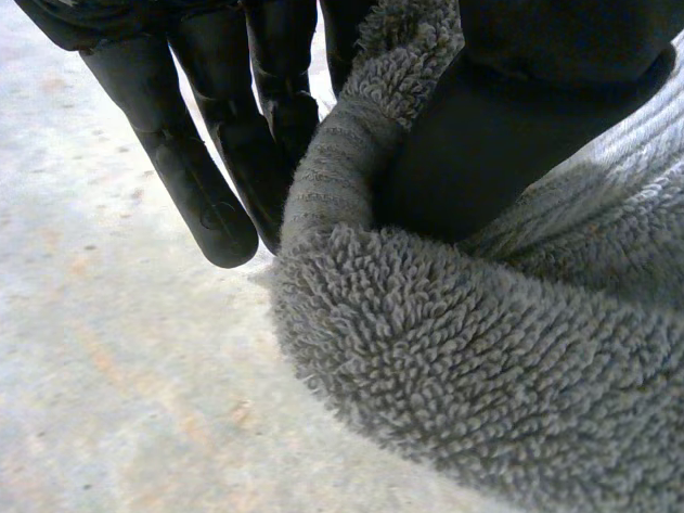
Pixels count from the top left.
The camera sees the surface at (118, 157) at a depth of 679 mm.
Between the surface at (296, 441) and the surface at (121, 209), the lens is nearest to the surface at (296, 441).
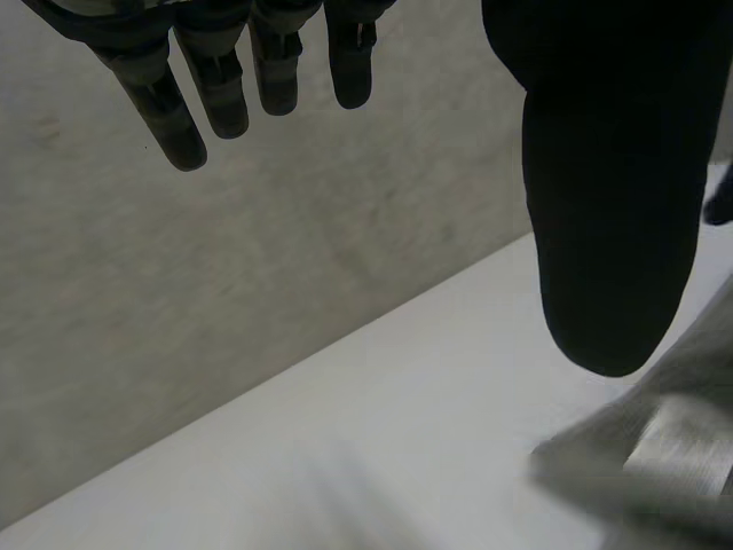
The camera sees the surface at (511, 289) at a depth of 602 mm.
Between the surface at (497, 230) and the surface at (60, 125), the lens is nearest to the surface at (60, 125).
